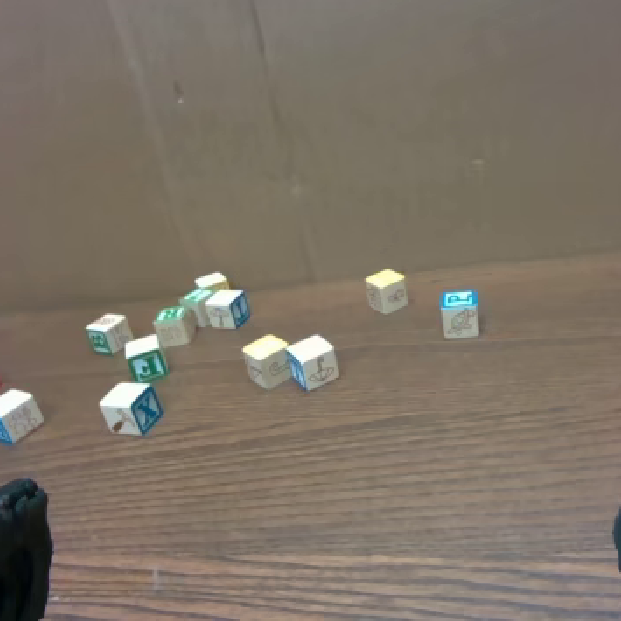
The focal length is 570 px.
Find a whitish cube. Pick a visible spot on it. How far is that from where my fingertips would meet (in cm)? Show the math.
Where the fingertips would meet: pixel (345, 512), depth: about 9.5 cm
Whitish cube: pixel (313, 368), depth: about 45.2 cm
Forward = object depth - fingertip depth = 45.2 - 9.5 = 35.7 cm
Right of the fingertips: about -2.6 cm
Down from the fingertips: about 1.7 cm
Distance = sqrt(forward^2 + right^2 + down^2) = sqrt(35.7^2 + (-2.6)^2 + 1.7^2) = 35.8 cm
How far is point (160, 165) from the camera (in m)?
0.628
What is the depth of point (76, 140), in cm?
63.3
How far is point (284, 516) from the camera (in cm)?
34.1
